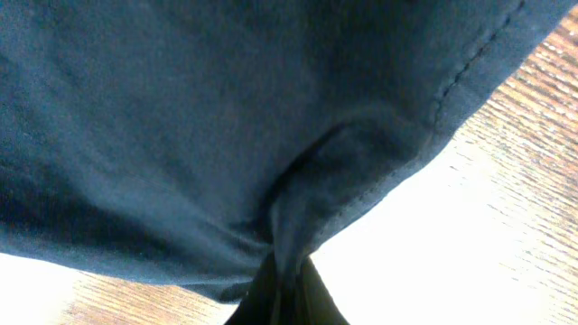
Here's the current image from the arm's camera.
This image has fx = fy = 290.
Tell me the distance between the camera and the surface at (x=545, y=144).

Its depth is about 7.3 centimeters.

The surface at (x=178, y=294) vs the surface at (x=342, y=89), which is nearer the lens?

The surface at (x=342, y=89) is closer to the camera.

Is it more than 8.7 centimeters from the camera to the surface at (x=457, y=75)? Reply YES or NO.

NO

